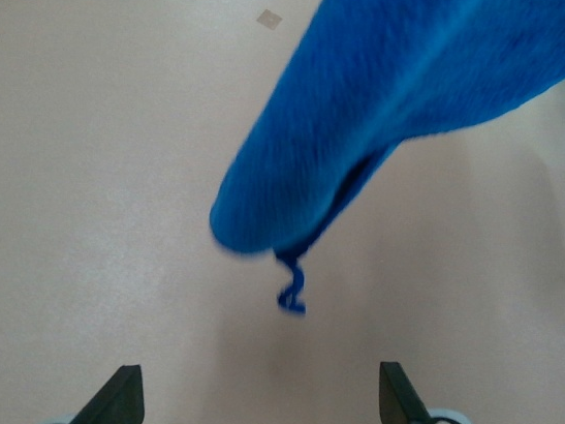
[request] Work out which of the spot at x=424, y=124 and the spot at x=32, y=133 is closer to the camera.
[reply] Looks like the spot at x=424, y=124.
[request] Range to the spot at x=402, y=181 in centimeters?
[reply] It's 43.3 centimeters away.
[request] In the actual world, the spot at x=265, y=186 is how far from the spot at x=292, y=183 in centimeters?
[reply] Roughly 0.9 centimeters.
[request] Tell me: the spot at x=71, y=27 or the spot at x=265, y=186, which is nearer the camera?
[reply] The spot at x=265, y=186, it seems.
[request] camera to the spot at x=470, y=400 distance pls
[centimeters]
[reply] Maybe 33.7 centimeters.
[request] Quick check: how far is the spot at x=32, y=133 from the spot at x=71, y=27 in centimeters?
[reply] It's about 13.1 centimeters.
